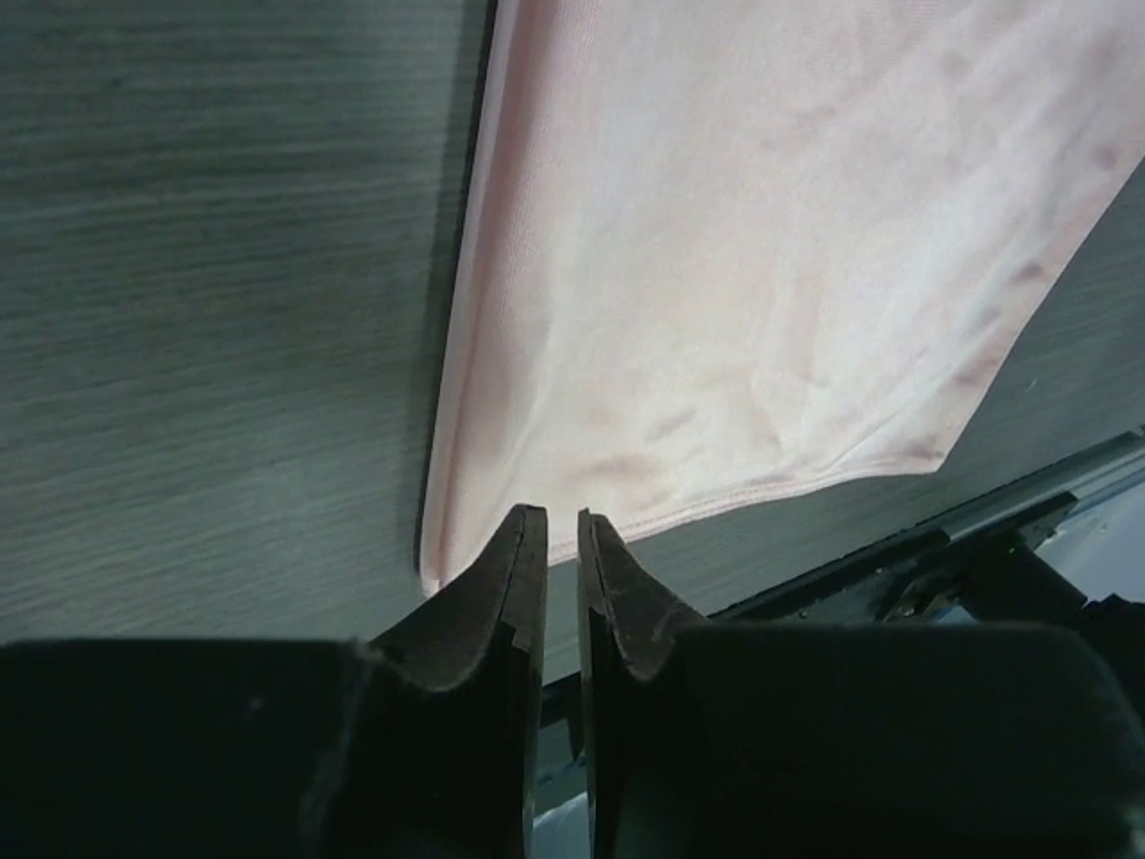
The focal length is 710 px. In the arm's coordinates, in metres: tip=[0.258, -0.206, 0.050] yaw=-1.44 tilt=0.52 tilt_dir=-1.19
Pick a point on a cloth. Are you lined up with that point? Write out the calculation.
Cloth: at (773, 228)
Going straight down, the gripper lands at: (485, 415)
Offset right in the picture ≈ 0.084 m
Offset up in the picture ≈ 0.030 m
Picture right, in the arm's axes = (cos(yaw), sin(yaw)) = (cos(-1.44), sin(-1.44)) = (0.130, -0.991)
Picture up, in the arm's axes = (-sin(yaw), cos(yaw)) = (0.991, 0.130)
Move = offset right · picture right + offset up · picture up = 0.084 · (0.130, -0.991) + 0.030 · (0.991, 0.130) = (0.041, -0.079) m
Target = tip + move = (0.258, -0.206) + (0.041, -0.079) = (0.299, -0.285) m
Distance to move = √(0.041² + (-0.079)²) = 0.089 m
Lined up (within 0.02 m)? 0.089 ≥ 0.02, so no
